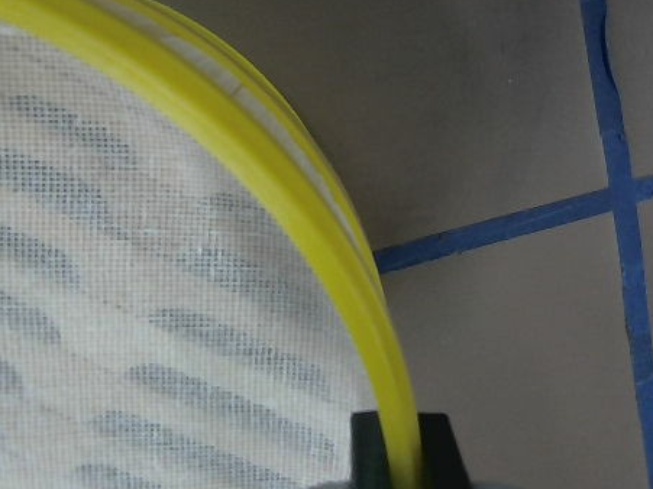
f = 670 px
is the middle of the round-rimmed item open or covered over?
It's covered over with a pale woven mesh.
Report the depth value at the spot at pixel (325,262).
4.9 inches.
Give me the direct distance from the spot at pixel (268,15) to the spot at pixel (317,206).
5.3 inches.
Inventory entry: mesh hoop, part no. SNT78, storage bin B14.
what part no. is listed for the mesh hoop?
The listed part number is SNT78.
what depth is the spot at pixel (497,285) at
10.6 inches.
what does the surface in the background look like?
It's a plain grey-brown surface marked with crossing blue lines.
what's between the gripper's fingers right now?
The yellow rim of a round, mesh-covered item is between the black fingers.
